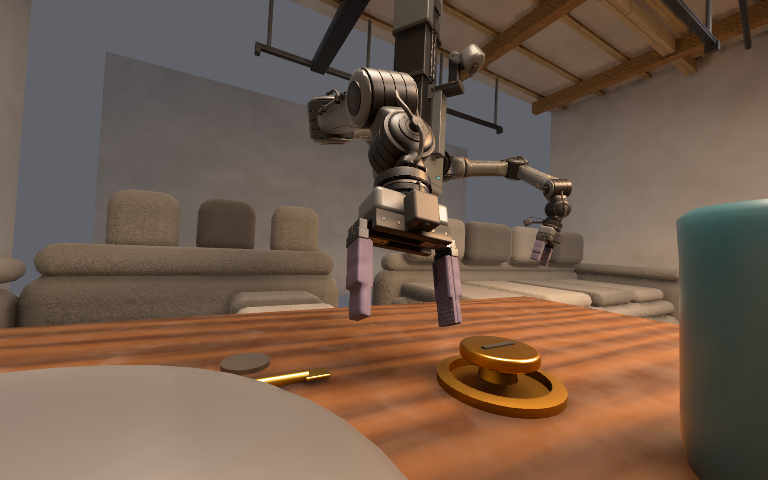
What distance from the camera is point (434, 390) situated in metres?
0.277

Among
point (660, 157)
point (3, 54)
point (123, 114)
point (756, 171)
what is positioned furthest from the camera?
point (123, 114)

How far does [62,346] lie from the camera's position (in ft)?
1.122

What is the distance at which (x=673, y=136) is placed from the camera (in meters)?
3.596

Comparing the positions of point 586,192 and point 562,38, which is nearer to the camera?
point 562,38

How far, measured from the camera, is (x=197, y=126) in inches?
170.87

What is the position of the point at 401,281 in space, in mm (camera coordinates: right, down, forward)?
(156, 369, 2626)

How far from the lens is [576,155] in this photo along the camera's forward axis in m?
4.582

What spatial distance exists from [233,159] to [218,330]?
483.5 cm

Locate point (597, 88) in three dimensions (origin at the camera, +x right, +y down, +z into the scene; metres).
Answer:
(2.749, -1.951, 3.803)

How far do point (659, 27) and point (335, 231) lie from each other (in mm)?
4778

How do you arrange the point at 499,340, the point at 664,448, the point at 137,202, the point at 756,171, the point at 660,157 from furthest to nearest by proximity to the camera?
the point at 660,157 → the point at 756,171 → the point at 137,202 → the point at 499,340 → the point at 664,448

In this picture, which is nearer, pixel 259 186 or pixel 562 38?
pixel 562 38

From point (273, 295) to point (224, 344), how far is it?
1381 mm

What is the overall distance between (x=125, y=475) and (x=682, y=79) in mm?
5412

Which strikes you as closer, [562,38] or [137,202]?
[137,202]

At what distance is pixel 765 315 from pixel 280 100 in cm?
563.7

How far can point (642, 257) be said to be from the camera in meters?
3.799

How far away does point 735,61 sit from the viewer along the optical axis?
3.185 meters

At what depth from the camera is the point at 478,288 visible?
2421 millimetres

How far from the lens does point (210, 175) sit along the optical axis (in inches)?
174.01

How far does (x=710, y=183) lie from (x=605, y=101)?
1.735m

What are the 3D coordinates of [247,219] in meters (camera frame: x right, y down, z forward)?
(-0.890, -0.134, 1.925)
